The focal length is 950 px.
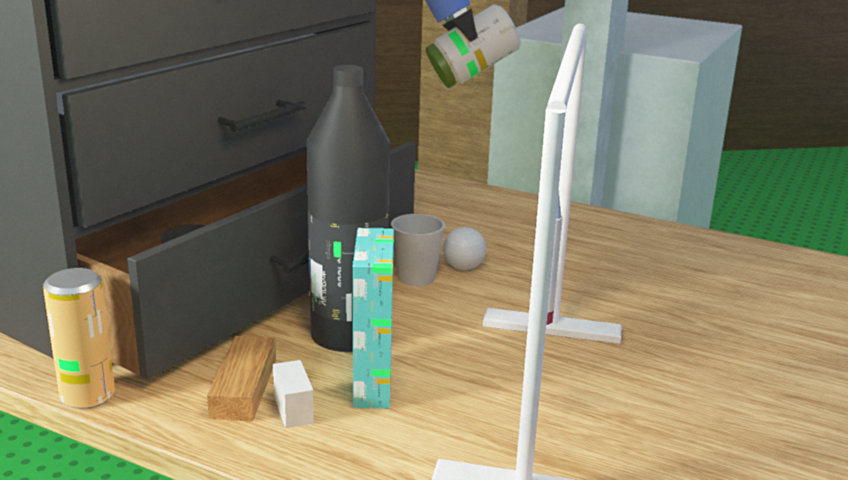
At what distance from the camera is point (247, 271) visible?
1.06 metres

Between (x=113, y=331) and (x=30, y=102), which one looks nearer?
(x=30, y=102)

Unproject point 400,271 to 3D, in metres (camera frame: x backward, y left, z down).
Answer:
(-1.220, 0.030, 0.040)

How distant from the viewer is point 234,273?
104.3 cm

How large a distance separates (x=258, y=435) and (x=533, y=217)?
2.163 feet

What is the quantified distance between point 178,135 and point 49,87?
16.1 cm

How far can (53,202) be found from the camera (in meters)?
0.93

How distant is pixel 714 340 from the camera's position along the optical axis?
43.84 inches

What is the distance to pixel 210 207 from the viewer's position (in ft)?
4.10

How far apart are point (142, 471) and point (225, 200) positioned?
1.04 meters

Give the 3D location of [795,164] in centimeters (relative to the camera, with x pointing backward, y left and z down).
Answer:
(-412.3, -161.0, -32.7)

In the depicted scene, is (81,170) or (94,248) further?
(94,248)

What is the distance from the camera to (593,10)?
7.048 feet

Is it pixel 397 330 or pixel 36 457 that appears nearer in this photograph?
pixel 397 330

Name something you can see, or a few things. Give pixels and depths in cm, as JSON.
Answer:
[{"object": "block", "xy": [293, 394], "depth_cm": 91.6}, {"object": "can", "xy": [79, 337], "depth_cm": 91.2}]

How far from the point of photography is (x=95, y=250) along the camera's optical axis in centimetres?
110.9

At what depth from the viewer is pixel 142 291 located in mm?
937

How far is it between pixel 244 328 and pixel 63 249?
0.24 meters
